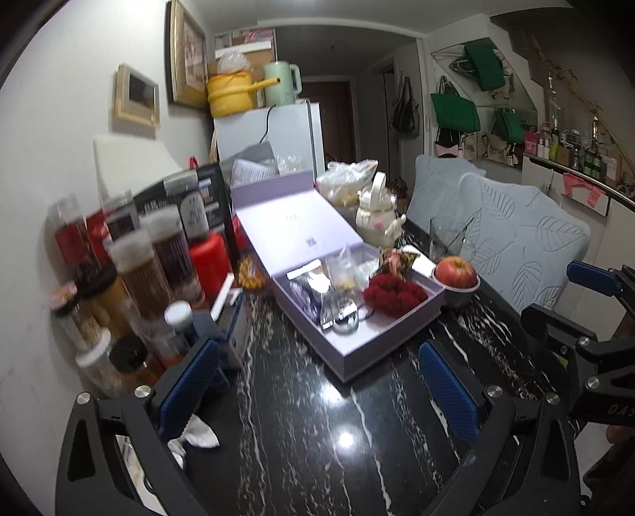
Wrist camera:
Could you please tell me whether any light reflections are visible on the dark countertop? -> Yes, bright spots of light are reflected on its glossy surface.
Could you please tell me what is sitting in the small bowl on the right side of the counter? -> It is a red apple.
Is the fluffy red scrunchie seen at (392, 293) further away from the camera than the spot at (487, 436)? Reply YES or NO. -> YES
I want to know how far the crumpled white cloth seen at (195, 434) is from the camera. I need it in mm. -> ~228 mm
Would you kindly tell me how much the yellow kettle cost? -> I'm afraid the photo can't tell me what the yellow kettle cost.
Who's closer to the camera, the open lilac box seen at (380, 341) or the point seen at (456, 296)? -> the open lilac box
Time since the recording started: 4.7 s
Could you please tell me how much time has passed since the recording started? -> 4.7 seconds
